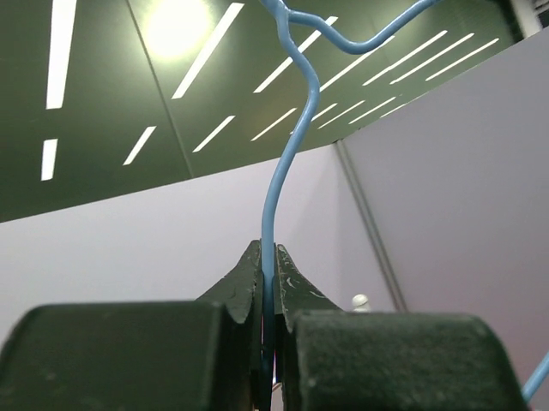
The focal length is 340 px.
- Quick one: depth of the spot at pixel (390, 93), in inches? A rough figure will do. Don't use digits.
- One hundred ten inches
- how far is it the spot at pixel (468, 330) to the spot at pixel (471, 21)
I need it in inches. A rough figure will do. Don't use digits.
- One hundred fifty-nine inches
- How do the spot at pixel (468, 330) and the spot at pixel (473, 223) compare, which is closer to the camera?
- The spot at pixel (468, 330)
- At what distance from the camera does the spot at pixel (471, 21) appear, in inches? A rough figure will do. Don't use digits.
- One hundred twenty-four inches
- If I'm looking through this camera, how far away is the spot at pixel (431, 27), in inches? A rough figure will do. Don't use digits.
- One hundred fifteen inches
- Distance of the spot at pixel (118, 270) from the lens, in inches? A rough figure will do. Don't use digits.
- Twenty-six inches
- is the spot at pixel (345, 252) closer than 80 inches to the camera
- Yes
